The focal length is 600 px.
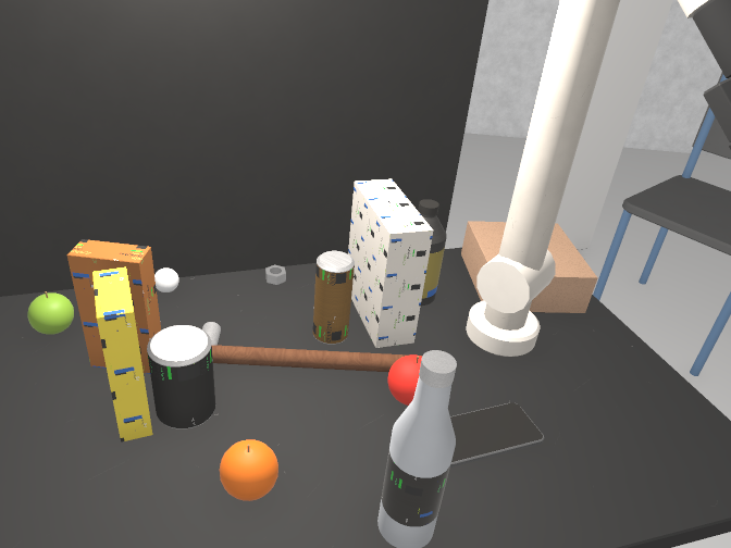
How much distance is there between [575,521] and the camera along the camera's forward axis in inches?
26.68

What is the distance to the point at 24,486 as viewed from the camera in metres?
0.637

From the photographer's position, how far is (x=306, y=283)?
101.4 centimetres

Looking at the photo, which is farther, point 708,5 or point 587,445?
point 587,445

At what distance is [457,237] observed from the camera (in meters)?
2.690

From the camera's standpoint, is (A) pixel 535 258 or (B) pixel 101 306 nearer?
(B) pixel 101 306

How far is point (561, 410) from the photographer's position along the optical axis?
0.820m

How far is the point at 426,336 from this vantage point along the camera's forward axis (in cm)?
92.4

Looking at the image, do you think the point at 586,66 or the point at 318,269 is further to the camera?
the point at 318,269

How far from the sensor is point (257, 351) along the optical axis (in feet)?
2.693

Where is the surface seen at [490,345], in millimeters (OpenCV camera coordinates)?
(180, 104, 894)

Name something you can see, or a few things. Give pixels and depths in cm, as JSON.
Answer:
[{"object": "can", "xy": [182, 376], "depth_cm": 67.6}, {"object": "ball", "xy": [166, 279], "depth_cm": 93.1}, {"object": "hammer", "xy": [297, 356], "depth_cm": 82.3}, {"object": "phone", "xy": [493, 433], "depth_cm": 76.2}]

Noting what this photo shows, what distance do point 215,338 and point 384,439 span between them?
0.910 ft

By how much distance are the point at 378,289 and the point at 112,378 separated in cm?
37.2

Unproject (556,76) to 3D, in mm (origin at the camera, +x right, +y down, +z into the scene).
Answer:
(218, -226, 709)

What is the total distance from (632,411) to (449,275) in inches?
14.42

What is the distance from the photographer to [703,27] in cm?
63.7

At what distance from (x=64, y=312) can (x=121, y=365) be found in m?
0.250
